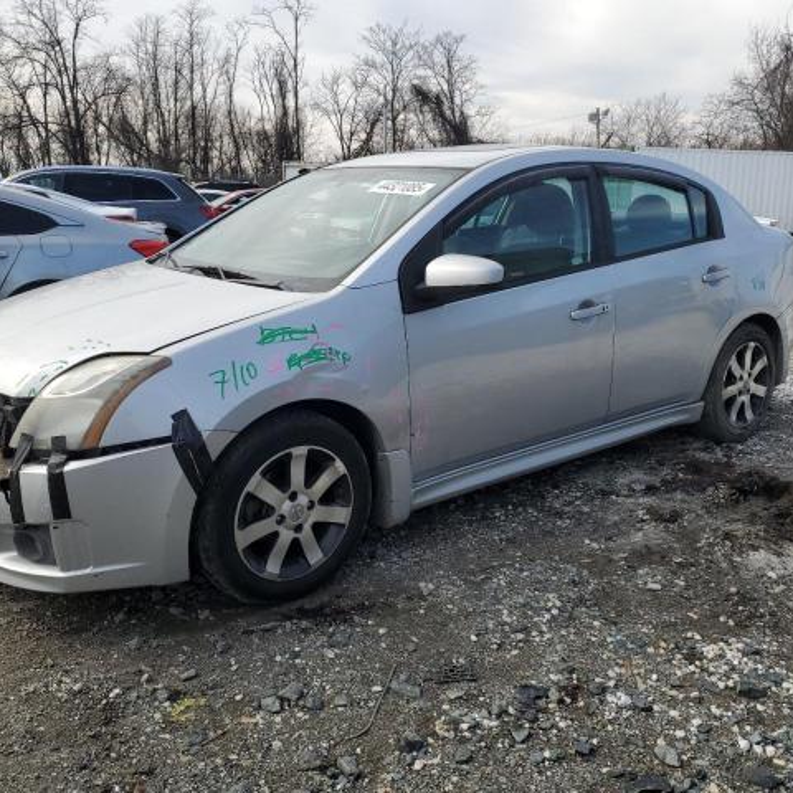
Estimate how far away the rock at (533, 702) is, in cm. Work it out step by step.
Endpoints: (530, 683), (530, 720)
Actual size ≈ 11.4 cm
Apparent size = 720 − 683 = 37 px
Focal length ≈ 850 px
Distance from the camera = focal length × actual size / apparent size = 850 × 11.4 / 37 = 261.9 cm
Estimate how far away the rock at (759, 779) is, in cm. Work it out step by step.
Endpoints: (742, 770), (783, 784)
Actual size ≈ 11.3 cm
Apparent size = √((783 − 742)² + (784 − 770)²) = 43 px
Distance from the camera = focal length × actual size / apparent size = 850 × 11.3 / 43 = 223.4 cm
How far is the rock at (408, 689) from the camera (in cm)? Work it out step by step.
Endpoints: (390, 686), (421, 694)
Actual size ≈ 9.9 cm
Apparent size = √((421 − 390)² + (694 − 686)²) = 32 px
Distance from the camera = focal length × actual size / apparent size = 850 × 9.9 / 32 = 263.0 cm
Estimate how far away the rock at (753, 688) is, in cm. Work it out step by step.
Endpoints: (735, 686), (767, 693)
Actual size ≈ 9.8 cm
Apparent size = √((767 − 735)² + (693 − 686)²) = 33 px
Distance from the camera = focal length × actual size / apparent size = 850 × 9.8 / 33 = 252.4 cm
